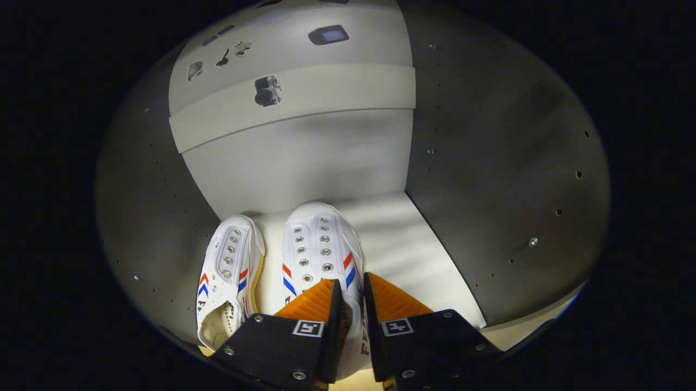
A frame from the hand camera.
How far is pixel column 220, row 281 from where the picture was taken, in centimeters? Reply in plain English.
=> Roughly 12 cm from the viewpoint.
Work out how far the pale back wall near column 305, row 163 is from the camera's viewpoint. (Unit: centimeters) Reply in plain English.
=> It's roughly 21 cm from the lens.
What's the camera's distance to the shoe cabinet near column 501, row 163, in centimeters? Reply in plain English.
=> It's 9 cm away.
